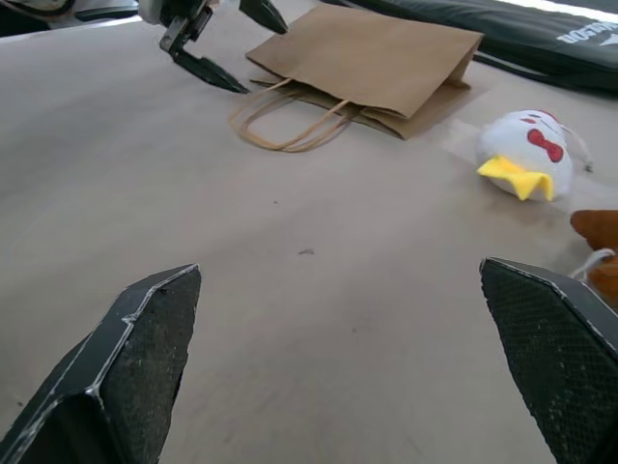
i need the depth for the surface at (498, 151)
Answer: 258 mm
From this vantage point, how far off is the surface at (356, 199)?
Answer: 266 mm
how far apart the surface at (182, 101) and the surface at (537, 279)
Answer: 353 mm
